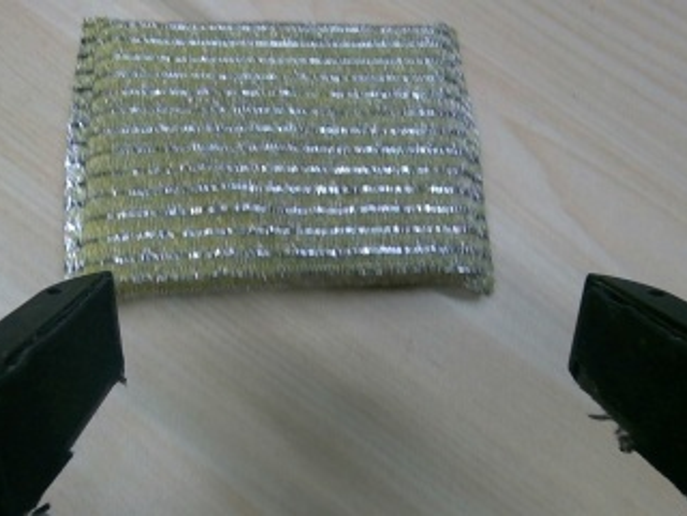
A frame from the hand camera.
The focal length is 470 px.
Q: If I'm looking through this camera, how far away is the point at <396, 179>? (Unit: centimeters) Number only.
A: 14.7
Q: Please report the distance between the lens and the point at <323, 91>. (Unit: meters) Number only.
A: 0.151
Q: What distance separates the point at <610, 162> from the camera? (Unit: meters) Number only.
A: 0.174
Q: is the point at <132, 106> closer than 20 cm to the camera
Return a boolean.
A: true
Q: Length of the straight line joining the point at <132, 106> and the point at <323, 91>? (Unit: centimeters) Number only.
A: 6.0
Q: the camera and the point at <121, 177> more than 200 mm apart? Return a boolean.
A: false
